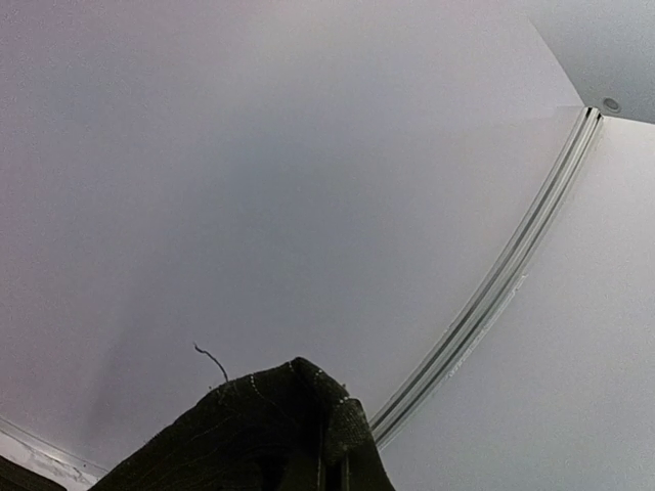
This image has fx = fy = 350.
Query: Camera distance of the point at (559, 141)?
Result: In camera coordinates, the point at (559, 141) has a depth of 464 mm.
Query: Camera distance of the point at (61, 97)?
Result: In camera coordinates, the point at (61, 97) has a depth of 280 mm.
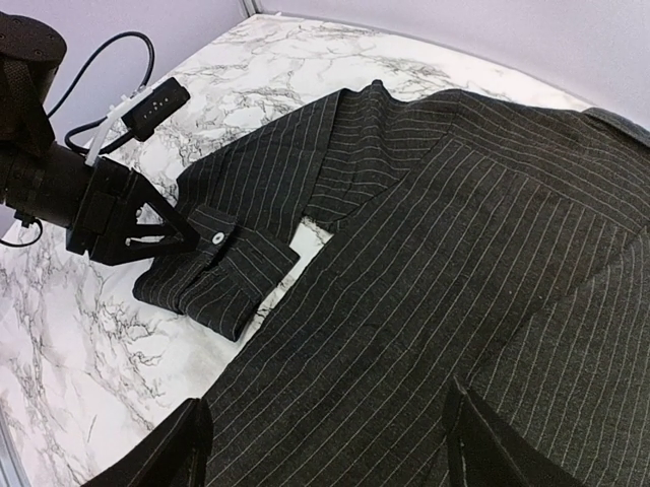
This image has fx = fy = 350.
Query: Camera distance of the point at (459, 458)?
Result: In camera coordinates, the point at (459, 458) has a depth of 80 mm.
Query: Camera distance of the point at (442, 158)?
Result: In camera coordinates, the point at (442, 158) has a depth of 286 mm.
